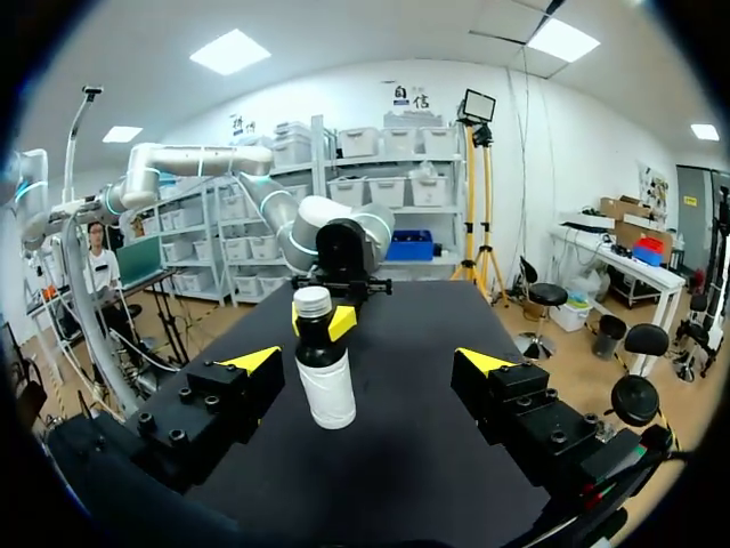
Is it the spot at pixel [217, 335] or the spot at pixel [370, 259] that's closer to the camera? Answer in a sentence.
The nearer one is the spot at pixel [370, 259].
Is it the spot at pixel [375, 315] or the spot at pixel [403, 234] that's closer to the camera? Answer in a sentence.
The nearer one is the spot at pixel [375, 315].
Is it the spot at pixel [374, 97] or the spot at pixel [240, 329] that's closer to the camera? Answer in a sentence.
The nearer one is the spot at pixel [240, 329].
From the viewpoint of this shot, is the spot at pixel [524, 196] under 3 feet away? True or false?
False
what's the real distance the spot at pixel [374, 97] to the spot at pixel [375, 315]
Answer in a sentence.
That's roughly 7.7 feet.
